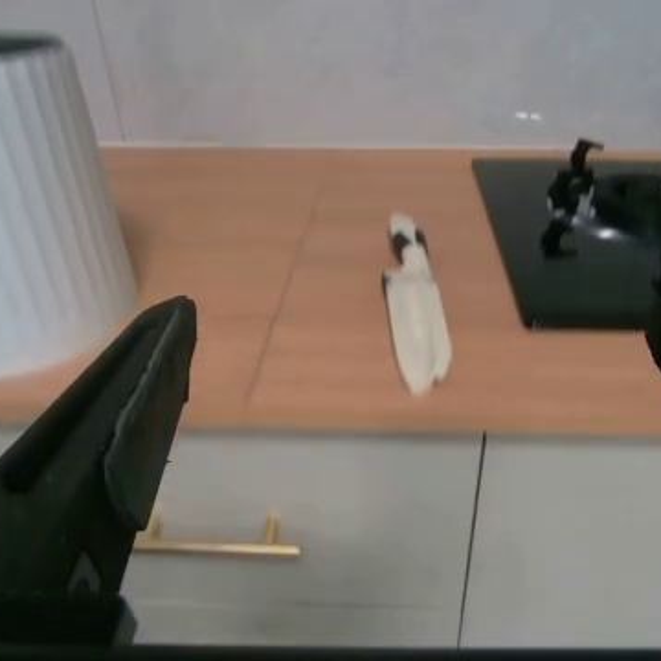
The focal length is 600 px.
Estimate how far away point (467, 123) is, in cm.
86.7
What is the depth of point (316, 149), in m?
0.80
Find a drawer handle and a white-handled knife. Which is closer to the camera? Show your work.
Drawer handle: at (246, 549), depth ≈ 46.5 cm
White-handled knife: at (423, 346), depth ≈ 39.8 cm
Compare the depths: 39.8 < 46.5
Answer: white-handled knife
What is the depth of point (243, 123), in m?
0.87
